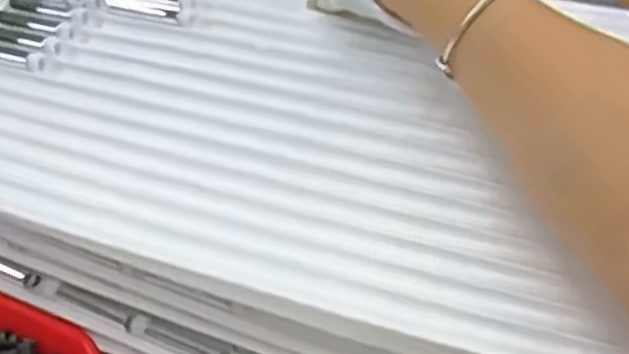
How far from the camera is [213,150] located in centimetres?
46.9

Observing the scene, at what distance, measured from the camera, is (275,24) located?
536mm

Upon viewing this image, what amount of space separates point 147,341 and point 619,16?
394 mm

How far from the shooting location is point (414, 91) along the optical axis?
1.577 ft

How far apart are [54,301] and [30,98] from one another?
0.421ft

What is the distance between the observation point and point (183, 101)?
0.488 m

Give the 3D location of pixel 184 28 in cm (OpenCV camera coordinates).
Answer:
(-8.7, -9.8, 53.2)

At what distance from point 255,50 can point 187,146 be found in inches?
3.45

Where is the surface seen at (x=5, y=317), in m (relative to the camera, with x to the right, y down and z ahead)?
(-0.200, 0.091, 0.498)

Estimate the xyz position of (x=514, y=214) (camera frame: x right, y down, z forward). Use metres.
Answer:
(0.106, 0.020, 0.407)

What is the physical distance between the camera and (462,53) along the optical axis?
419 millimetres

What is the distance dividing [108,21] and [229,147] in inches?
5.81

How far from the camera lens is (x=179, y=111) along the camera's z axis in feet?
1.587

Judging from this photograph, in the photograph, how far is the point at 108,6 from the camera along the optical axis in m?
0.552

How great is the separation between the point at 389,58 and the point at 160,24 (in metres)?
0.157

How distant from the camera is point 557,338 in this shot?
359 millimetres

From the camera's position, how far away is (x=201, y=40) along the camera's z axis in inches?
20.62
